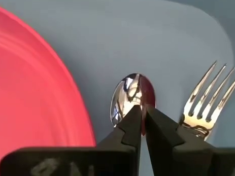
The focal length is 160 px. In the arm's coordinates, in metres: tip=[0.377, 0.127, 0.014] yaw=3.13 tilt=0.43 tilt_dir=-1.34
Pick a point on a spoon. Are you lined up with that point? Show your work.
Spoon: at (129, 95)
Going straight down, the gripper lands at: (145, 110)
Gap right in the image ≈ -0.009 m
Gap up in the image ≈ 0.011 m
Image right, in the arm's axes = (cos(yaw), sin(yaw)) = (cos(3.13), sin(3.13)) = (-1.000, 0.012)
Image up, in the arm's axes = (-sin(yaw), cos(yaw)) = (-0.012, -1.000)
Move = gap right × image right + gap up × image up = -0.009 × (-1.000, 0.012) + 0.011 × (-0.012, -1.000) = (0.009, -0.011) m
New position = tip + move = (0.377, 0.127) + (0.009, -0.011) = (0.386, 0.116) m
Distance to move = √(0.009² + (-0.011)²) = 0.014 m
Lined up (within 0.02 m)? 0.014 < 0.02, so yes
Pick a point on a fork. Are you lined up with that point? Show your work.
Fork: at (200, 121)
Going straight down, the gripper lands at: (145, 110)
Gap right in the image ≈ 0.040 m
Gap up in the image ≈ -0.009 m
Image right, in the arm's axes = (cos(yaw), sin(yaw)) = (cos(3.13), sin(3.13)) = (-1.000, 0.012)
Image up, in the arm's axes = (-sin(yaw), cos(yaw)) = (-0.012, -1.000)
Move = gap right × image right + gap up × image up = 0.040 × (-1.000, 0.012) + (-0.009) × (-0.012, -1.000) = (-0.040, 0.009) m
New position = tip + move = (0.377, 0.127) + (-0.040, 0.009) = (0.337, 0.136) m
Distance to move = √((-0.040)² + 0.009²) = 0.041 m
Lined up (within 0.02 m)? 0.041 ≥ 0.02, so no
